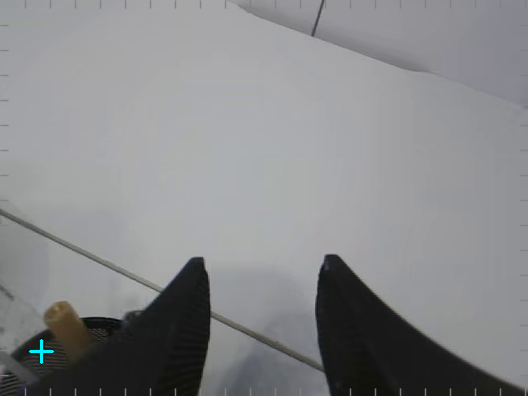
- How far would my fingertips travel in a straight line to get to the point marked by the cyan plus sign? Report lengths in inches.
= 5.4
